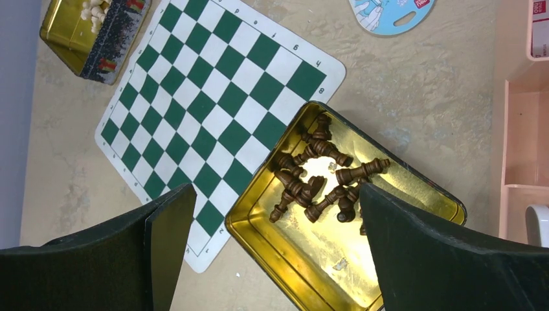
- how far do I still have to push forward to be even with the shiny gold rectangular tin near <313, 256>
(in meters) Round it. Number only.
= 0.03
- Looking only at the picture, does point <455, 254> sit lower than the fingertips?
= yes
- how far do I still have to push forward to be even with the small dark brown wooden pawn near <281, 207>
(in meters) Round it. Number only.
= 0.08
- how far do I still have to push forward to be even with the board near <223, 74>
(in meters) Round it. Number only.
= 0.25
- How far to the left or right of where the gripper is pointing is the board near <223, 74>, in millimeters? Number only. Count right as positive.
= -75
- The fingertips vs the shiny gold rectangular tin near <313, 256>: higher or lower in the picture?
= higher
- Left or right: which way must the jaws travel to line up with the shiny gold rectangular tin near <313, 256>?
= right
